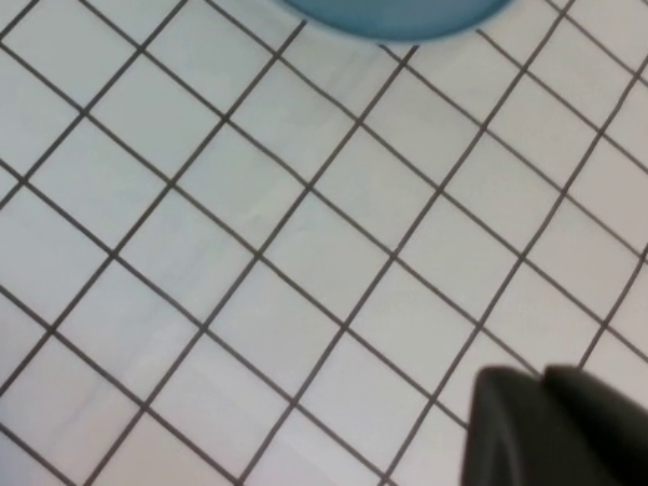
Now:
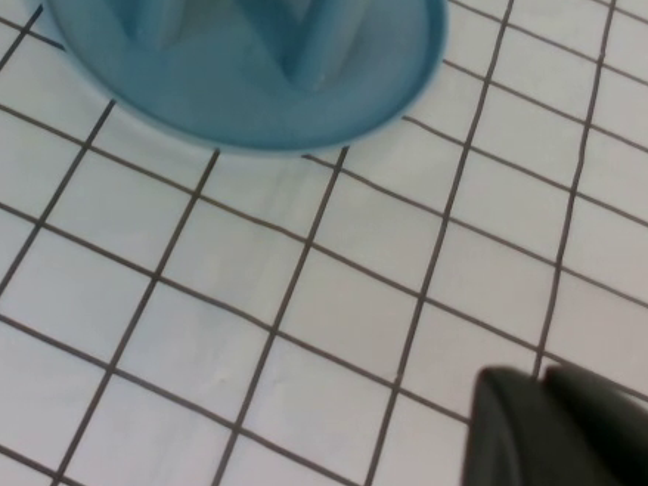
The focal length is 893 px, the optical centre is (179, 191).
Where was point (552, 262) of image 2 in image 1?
[560, 188]
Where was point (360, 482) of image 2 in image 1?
[342, 319]
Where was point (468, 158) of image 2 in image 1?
[521, 81]
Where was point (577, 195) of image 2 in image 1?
[603, 136]
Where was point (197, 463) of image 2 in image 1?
[221, 272]
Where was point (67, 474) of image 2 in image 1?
[120, 255]
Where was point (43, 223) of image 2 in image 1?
[143, 50]
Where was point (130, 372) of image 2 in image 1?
[186, 191]
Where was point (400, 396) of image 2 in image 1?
[395, 263]
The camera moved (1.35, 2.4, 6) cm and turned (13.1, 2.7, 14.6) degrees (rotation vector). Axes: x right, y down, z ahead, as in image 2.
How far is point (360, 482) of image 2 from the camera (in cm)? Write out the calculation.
In image 1: (342, 319)
Lens distortion: small
Corrected for the turn = (342, 319) rotated by (-13.1, -2.7, -14.6) degrees = (362, 491)
Disparity in y = 491 - 482 = 9 px, too small to triangulate
Estimated depth ≈ 31.0 cm
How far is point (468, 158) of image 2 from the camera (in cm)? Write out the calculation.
In image 1: (521, 81)
Lens distortion: small
Corrected for the turn = (521, 81) rotated by (-13.1, -2.7, -14.6) degrees = (458, 209)
Disparity in y = 209 - 158 = 51 px
Pixels from centre = 209 - 191 = 18 px
Depth = (focal length × move down - pixels from centre × move ahead) / disparity = (893 × 2.4 - 18 × 6) / 51 = (2143.2 - 108) / 51 = 2035.2 / 51 = 39.9 cm
